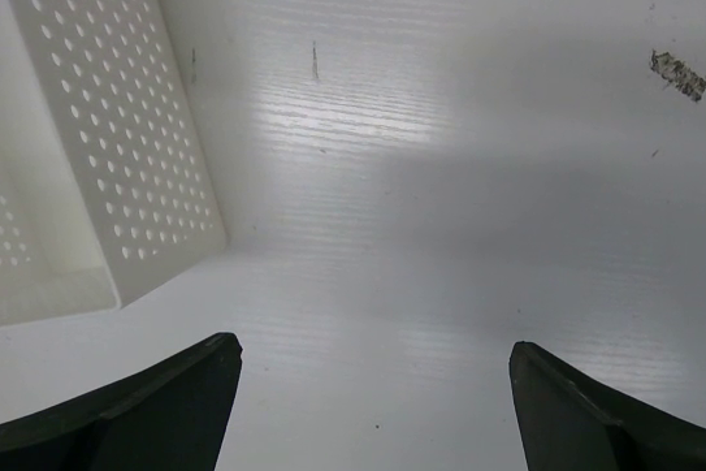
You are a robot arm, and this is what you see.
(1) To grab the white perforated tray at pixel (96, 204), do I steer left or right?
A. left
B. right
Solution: A. left
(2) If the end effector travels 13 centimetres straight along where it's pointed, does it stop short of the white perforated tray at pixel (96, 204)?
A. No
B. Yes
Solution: A. No
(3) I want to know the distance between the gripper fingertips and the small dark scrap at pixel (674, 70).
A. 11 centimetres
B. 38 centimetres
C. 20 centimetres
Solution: C. 20 centimetres
